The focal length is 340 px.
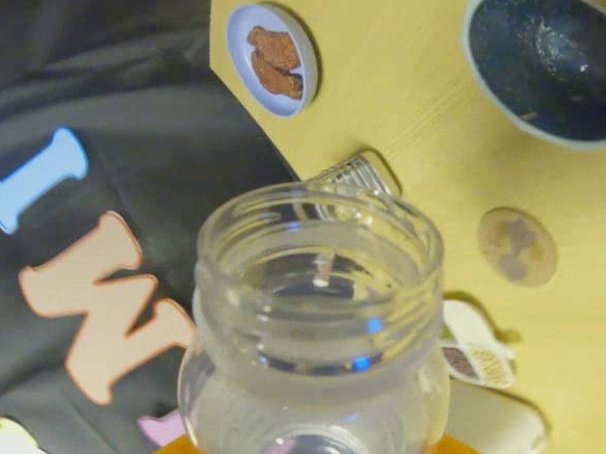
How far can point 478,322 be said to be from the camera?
1.143 ft

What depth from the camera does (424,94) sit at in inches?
10.37

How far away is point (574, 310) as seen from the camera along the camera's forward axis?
0.23m

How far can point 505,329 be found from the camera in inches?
12.87

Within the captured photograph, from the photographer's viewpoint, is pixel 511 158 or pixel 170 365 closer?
pixel 511 158

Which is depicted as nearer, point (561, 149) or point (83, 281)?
point (561, 149)

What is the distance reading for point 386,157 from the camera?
36.4 centimetres

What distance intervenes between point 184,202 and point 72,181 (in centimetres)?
28.6

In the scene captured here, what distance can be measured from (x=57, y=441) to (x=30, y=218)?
1.961 feet

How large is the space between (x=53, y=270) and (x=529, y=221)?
802 millimetres

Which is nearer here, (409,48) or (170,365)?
(409,48)

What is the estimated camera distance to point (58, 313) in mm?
563

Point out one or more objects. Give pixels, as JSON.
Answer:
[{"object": "cup", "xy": [561, 64]}, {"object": "clear bottle", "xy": [316, 354]}]

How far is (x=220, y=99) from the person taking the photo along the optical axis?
2.354 feet

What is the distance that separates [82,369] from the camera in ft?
1.78

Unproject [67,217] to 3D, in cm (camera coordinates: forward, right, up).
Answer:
(61.6, -50.9, 4.9)

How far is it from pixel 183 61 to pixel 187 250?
542mm

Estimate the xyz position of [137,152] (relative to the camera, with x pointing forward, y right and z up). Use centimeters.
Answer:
(66.9, -35.5, 20.0)
